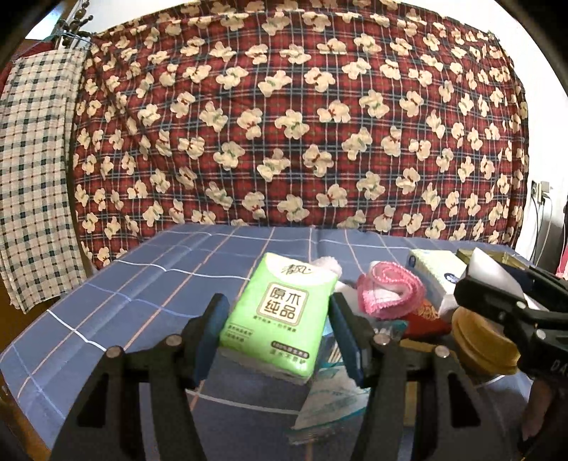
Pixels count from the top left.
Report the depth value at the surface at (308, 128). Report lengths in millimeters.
436 mm
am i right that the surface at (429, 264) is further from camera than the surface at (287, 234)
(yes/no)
no
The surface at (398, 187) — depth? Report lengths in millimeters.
479 mm
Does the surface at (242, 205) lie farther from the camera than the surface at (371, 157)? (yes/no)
yes
